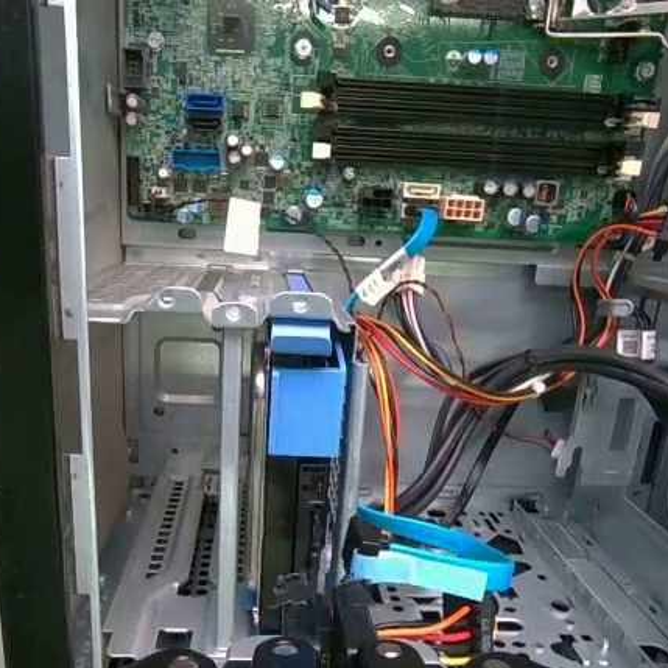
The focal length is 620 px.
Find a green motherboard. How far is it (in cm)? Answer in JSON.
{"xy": [349, 116], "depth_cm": 28.3}
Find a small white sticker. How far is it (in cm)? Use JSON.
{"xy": [242, 210], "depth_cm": 25.3}
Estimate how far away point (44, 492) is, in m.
0.166
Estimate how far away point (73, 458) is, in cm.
17.0
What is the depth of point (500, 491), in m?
0.361
